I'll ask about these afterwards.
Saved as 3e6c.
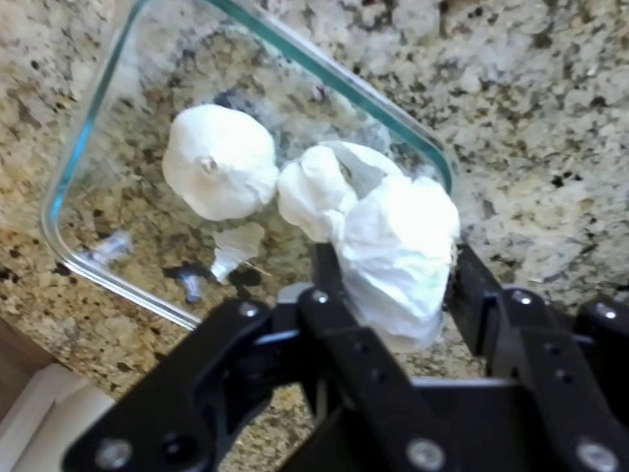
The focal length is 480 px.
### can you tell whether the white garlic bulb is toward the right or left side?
left

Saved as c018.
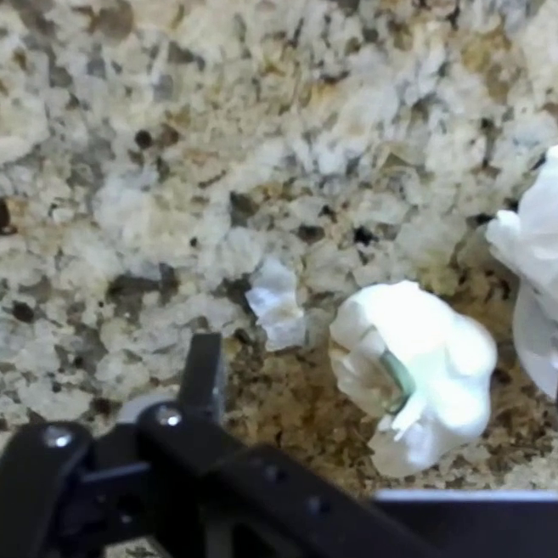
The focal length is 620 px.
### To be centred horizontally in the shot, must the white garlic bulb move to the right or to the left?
left

